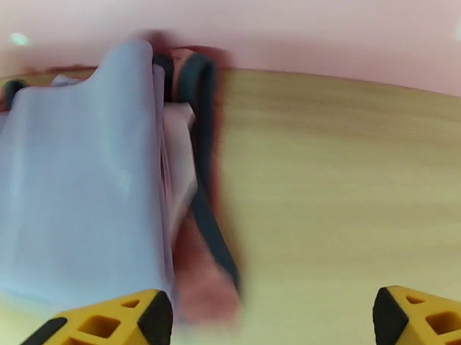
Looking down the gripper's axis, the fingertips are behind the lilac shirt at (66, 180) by 114 millimeters.
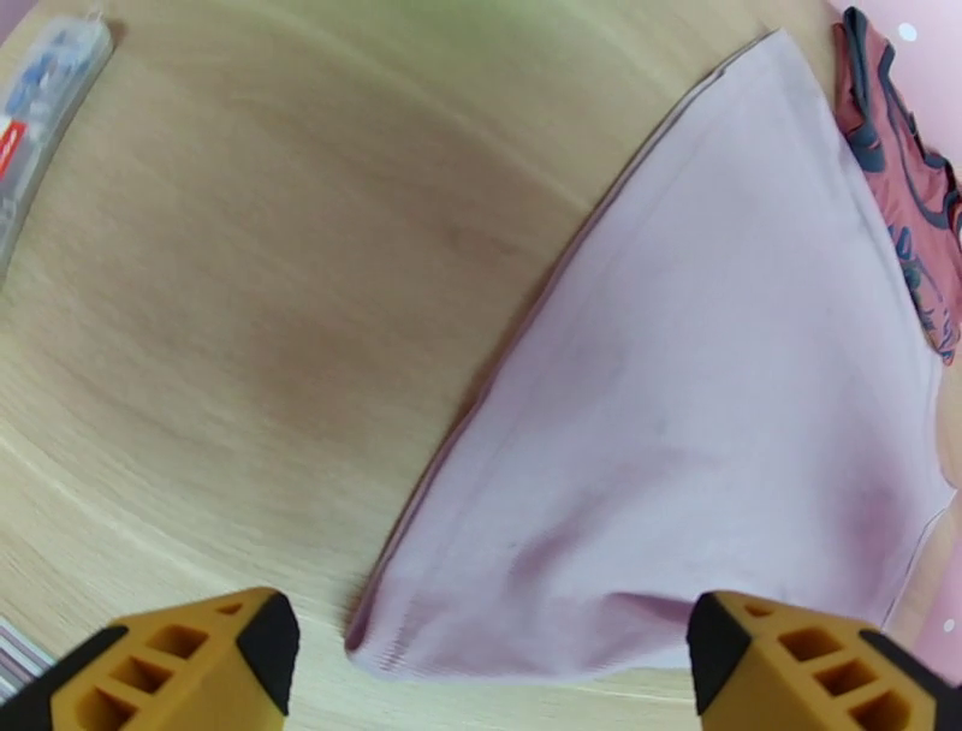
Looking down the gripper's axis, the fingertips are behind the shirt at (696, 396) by 123 millimeters.
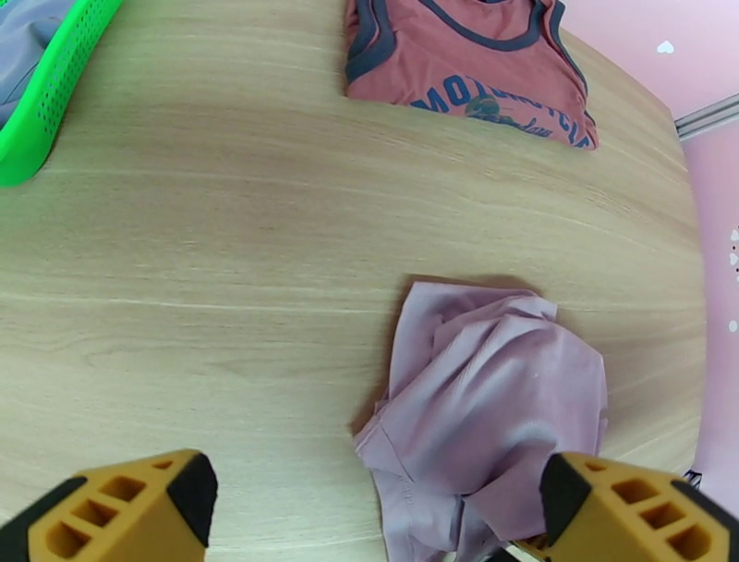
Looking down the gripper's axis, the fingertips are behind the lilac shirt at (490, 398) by 127 millimeters.
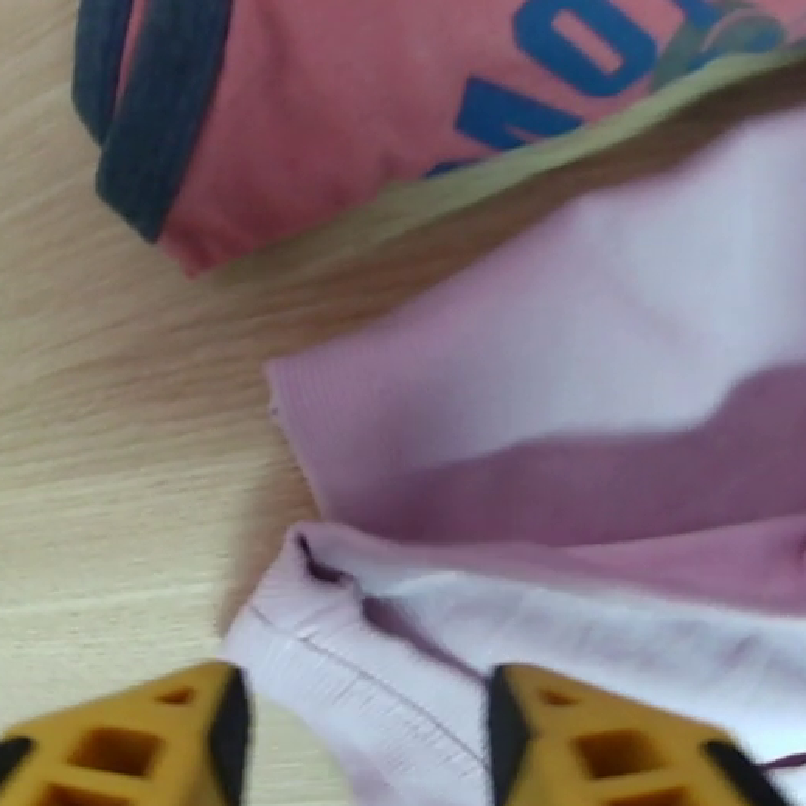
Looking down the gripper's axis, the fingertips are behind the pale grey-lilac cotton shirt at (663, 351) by 48 millimeters.
